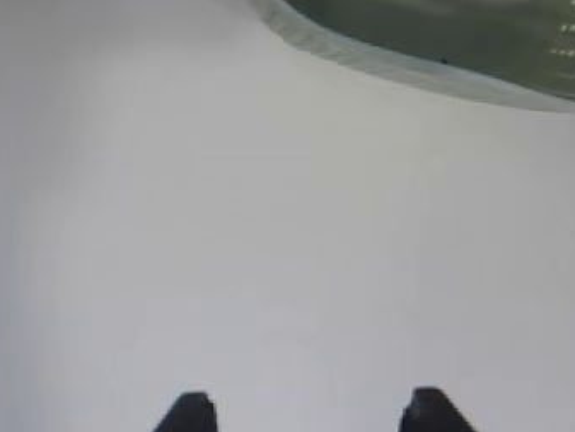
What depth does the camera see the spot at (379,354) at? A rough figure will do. Roughly 0.33 metres.
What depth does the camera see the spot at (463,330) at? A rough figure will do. Roughly 0.34 metres.
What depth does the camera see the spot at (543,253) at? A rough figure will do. Roughly 0.34 metres.
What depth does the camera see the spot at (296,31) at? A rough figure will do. Roughly 0.25 metres.
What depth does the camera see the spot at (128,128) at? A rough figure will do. Roughly 0.31 metres.
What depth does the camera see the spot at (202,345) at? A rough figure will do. Roughly 0.32 metres.
